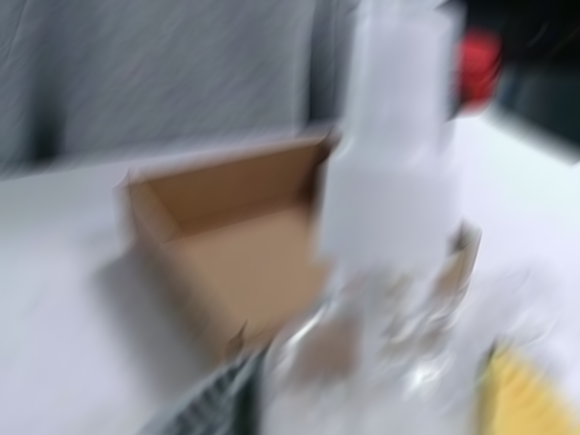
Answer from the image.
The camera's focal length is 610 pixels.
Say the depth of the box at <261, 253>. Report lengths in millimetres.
411

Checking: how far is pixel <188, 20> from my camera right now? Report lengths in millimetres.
464

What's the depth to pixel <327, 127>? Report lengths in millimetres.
588

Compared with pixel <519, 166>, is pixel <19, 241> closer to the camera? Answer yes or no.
Yes

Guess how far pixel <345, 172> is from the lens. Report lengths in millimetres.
98

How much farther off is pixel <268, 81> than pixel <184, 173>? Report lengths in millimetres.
114

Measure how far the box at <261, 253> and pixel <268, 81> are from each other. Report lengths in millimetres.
175

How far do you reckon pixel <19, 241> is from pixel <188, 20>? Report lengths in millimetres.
196

